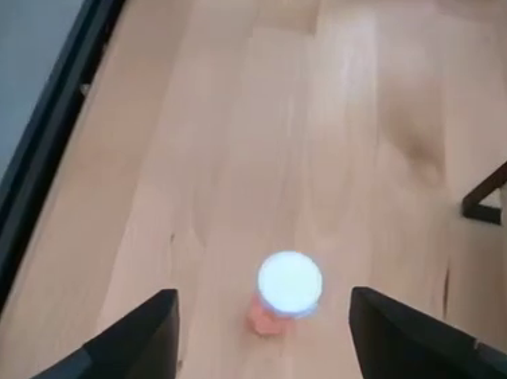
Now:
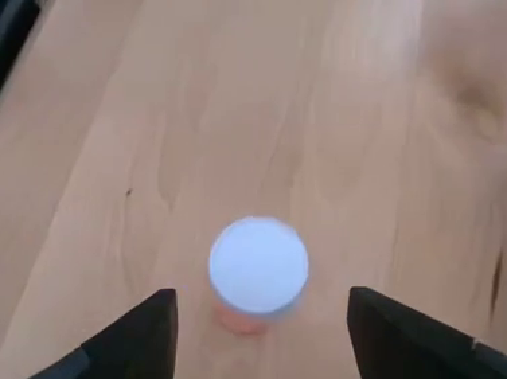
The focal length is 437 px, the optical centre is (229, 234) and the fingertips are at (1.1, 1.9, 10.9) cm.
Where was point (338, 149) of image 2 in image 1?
[325, 195]
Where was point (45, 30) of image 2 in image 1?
[92, 109]
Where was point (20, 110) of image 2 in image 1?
[80, 174]
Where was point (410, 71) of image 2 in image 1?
[372, 132]
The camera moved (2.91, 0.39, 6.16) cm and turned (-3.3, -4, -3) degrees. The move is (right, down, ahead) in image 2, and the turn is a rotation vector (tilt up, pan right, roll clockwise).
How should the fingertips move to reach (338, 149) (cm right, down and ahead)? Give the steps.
Same point in image 1: (325, 195)
Lens distortion: small
Corrected for the turn = (325, 195) rotated by (3.3, 4, 3) degrees = (361, 175)
Parallax in y = 175 - 149 = 26 px
Pixels from centre = 175 - 234 = -59 px
Depth = (focal length * move down - pixels from centre * move ahead) / parallax = (437 * 0.39 - (-59) * 6.16) / 26 = (170.43 - (-363.44)) / 26 = 533.87 / 26 = 20.5 cm
Right of the camera = (x - centre x) * depth / focal length = (338 - 229) * 20.5 / 437 = 5.1 cm
Down from the camera = (y - centre y) * depth / focal length = (149 - 234) * 20.5 / 437 = -4.0 cm
From the fingertips = (right, down, depth) - fingertips = (5.1, -4.0, 20.5) - (1.1, 1.9, 10.9) = (4.0, -5.9, 9.6) cm
Between the fingers? no
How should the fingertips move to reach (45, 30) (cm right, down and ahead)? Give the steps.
Same point in image 1: (92, 109)
Lens distortion: small
Corrected for the turn = (92, 109) rotated by (3.3, 4, 3) degrees = (130, 78)
Parallax in x = 130 - 45 = 85 px
Pixels from centre = 130 - 229 = -99 px
Depth = (focal length * move right - pixels from centre * move ahead) / parallax = (437 * 2.91 - (-99) * 6.16) / 85 = (1271.67 - (-609.84)) / 85 = 1881.51 / 85 = 22.1 cm
Right of the camera = (x - centre x) * depth / focal length = (45 - 229) * 22.1 / 437 = -9.3 cm
Down from the camera = (y - centre y) * depth / focal length = (30 - 234) * 22.1 / 437 = -10.3 cm
From the fingertips = (right, down, depth) - fingertips = (-9.3, -10.3, 22.1) - (1.1, 1.9, 10.9) = (-10.4, -12.2, 11.2) cm
Between the fingers? no
